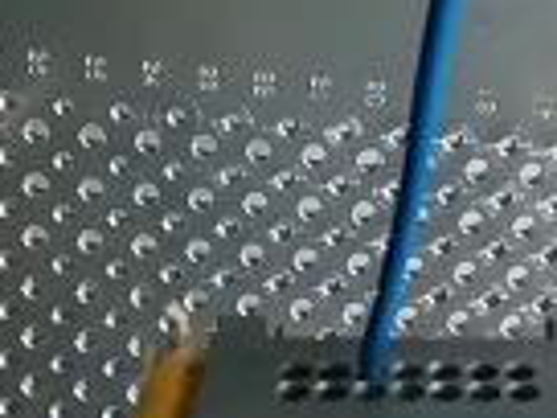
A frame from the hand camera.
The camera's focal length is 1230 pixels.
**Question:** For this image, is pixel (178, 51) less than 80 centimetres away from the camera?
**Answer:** Yes

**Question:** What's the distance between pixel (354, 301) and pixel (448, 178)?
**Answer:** 5.9 centimetres

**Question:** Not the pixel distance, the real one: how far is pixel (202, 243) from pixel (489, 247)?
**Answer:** 10.7 centimetres

